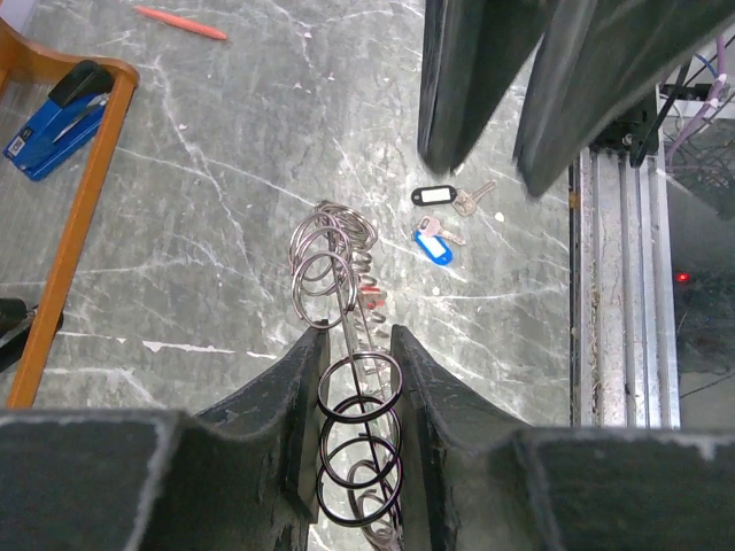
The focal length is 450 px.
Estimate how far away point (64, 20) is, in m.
0.600
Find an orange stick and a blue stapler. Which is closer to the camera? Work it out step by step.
Orange stick: at (190, 25), depth ≈ 57.6 cm
Blue stapler: at (64, 123), depth ≈ 51.1 cm
Compare the depths: 51.1 < 57.6
Answer: blue stapler
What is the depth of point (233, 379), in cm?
45.0
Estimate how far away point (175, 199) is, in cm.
51.2
